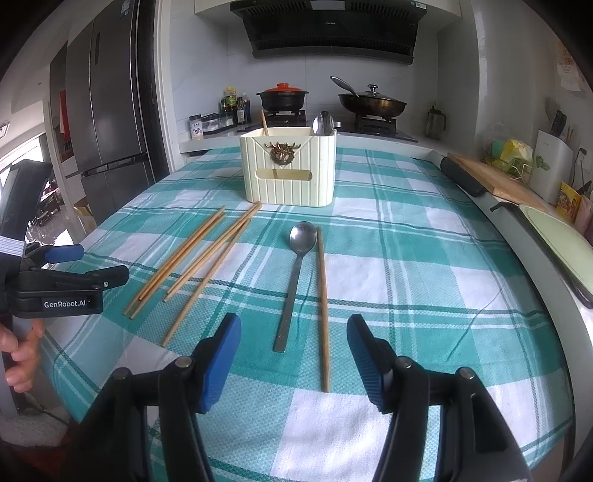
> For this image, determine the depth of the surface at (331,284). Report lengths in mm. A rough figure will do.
247 mm
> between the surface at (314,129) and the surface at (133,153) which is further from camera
the surface at (133,153)
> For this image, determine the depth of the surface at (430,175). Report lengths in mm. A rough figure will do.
556 mm
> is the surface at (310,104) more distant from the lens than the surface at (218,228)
yes
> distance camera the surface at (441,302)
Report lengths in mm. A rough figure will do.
213 mm
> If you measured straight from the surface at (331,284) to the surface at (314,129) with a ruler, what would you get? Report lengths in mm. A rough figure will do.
320 mm
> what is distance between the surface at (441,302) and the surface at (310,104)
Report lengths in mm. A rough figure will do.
1305 mm
